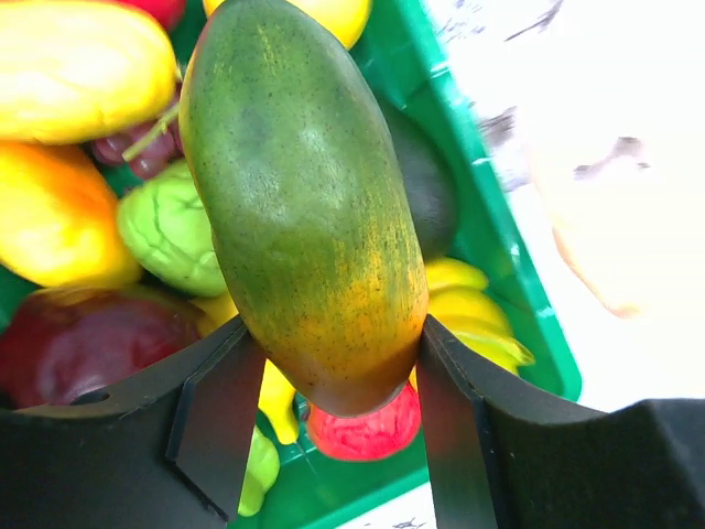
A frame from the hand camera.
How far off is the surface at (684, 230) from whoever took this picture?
27.8 centimeters

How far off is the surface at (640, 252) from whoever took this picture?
27.9 centimeters

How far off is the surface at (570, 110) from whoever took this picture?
25.8 centimeters

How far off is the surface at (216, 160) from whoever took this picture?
8.4 centimeters

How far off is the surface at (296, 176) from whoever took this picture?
8.4 centimeters

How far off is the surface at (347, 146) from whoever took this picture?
8.8 centimeters

